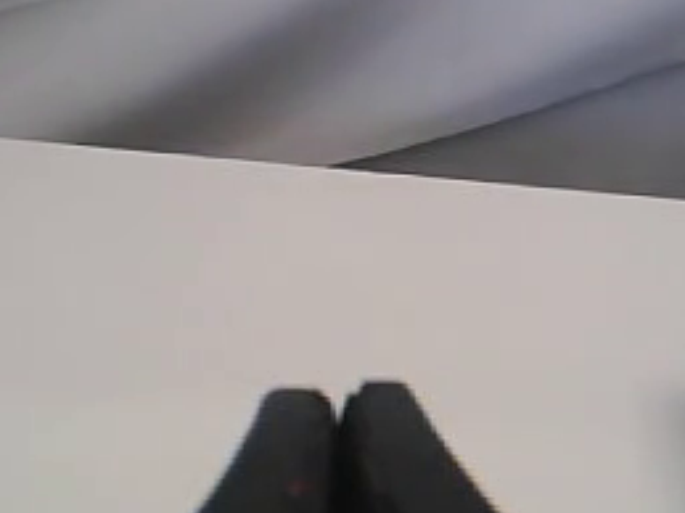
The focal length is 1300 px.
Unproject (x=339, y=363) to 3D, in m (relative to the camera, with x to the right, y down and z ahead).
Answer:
(-0.001, 0.044, 0.536)

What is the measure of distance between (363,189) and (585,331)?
0.171m

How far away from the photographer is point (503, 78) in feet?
3.011

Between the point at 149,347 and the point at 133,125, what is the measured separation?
1.488 feet

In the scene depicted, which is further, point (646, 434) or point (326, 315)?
point (326, 315)

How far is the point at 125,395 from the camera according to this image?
50.8 cm

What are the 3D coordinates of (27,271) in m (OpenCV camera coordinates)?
(-0.144, 0.006, 0.594)

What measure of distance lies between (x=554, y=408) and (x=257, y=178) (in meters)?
0.244

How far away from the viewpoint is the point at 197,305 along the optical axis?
572 mm

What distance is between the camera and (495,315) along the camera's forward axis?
22.72 inches

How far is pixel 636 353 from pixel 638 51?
1.309ft

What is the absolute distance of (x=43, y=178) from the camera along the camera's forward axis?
0.681 metres

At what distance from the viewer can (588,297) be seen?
59.6 cm

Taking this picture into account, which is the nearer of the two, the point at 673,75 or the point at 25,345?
the point at 25,345

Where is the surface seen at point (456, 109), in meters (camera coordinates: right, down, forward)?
(0.082, -0.106, 0.935)

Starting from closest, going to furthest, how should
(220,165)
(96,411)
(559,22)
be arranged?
(96,411)
(220,165)
(559,22)

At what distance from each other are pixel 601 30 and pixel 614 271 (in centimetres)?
32.1

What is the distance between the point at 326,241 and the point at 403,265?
0.139ft

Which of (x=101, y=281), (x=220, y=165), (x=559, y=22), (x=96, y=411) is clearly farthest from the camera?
(x=559, y=22)

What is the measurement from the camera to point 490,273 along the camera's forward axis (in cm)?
61.2

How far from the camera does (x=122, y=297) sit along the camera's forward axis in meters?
0.576

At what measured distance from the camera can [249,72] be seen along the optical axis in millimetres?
933

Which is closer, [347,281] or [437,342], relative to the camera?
[437,342]
